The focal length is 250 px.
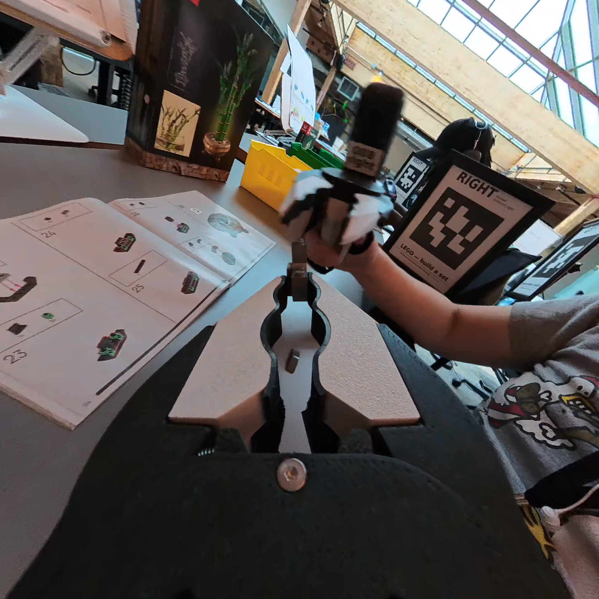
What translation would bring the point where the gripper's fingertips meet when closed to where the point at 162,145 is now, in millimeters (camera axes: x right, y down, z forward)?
(-230, -243, 269)

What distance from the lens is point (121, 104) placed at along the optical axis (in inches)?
82.33

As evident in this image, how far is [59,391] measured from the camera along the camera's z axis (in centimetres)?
15.2

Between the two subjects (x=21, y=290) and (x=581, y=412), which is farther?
(x=581, y=412)

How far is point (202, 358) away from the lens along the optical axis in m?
0.081

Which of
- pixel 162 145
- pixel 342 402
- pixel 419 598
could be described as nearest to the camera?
pixel 419 598

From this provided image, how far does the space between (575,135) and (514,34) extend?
6.865 feet

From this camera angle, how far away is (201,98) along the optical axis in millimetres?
417

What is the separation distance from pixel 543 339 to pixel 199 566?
1.535 ft

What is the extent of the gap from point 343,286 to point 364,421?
17.36 inches

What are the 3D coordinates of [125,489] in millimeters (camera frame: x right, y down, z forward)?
(-36, 39, 51)

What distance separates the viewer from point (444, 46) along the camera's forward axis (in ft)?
14.864

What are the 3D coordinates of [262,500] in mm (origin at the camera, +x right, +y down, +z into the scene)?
(-7, 37, 47)

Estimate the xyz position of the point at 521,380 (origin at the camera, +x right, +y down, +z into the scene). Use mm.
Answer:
(290, 106, 329)

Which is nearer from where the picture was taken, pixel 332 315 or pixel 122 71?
pixel 332 315

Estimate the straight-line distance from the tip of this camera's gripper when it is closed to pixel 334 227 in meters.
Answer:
0.152

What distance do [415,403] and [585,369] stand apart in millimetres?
375

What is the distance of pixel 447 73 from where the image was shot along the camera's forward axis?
15.349ft

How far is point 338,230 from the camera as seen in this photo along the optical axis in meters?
0.285

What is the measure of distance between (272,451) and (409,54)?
6824 mm

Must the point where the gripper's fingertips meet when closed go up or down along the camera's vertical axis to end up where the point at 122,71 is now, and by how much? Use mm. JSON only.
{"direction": "up", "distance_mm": 1761}

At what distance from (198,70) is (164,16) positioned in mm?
66

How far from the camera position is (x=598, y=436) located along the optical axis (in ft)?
0.765

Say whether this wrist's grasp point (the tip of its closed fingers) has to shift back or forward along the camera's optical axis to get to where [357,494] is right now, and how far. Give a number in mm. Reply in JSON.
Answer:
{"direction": "back", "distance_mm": 105}

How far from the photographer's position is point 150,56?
13.93 inches

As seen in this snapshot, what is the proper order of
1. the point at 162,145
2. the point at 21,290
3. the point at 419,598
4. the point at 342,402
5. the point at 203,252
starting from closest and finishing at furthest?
1. the point at 419,598
2. the point at 342,402
3. the point at 21,290
4. the point at 203,252
5. the point at 162,145

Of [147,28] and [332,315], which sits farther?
[147,28]
